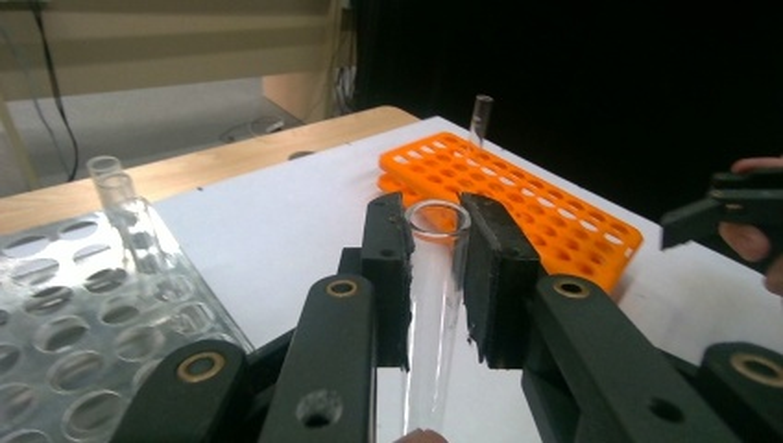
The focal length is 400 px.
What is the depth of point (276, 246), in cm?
35.0
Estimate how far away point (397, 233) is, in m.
0.092
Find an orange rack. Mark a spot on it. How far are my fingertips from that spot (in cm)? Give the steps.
Where the fingertips would meet: pixel (427, 228), depth: about 11.2 cm
Orange rack: pixel (586, 242), depth: about 34.8 cm
Forward = object depth - fingertip depth = 34.8 - 11.2 = 23.6 cm
Right of the fingertips: about 16.0 cm
Down from the fingertips: about 1.7 cm
Total distance = sqrt(forward^2 + right^2 + down^2) = sqrt(23.6^2 + 16.0^2 + 1.7^2) = 28.6 cm
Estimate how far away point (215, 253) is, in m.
0.329
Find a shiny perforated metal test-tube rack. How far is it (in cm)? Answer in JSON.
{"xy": [96, 318], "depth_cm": 18.5}
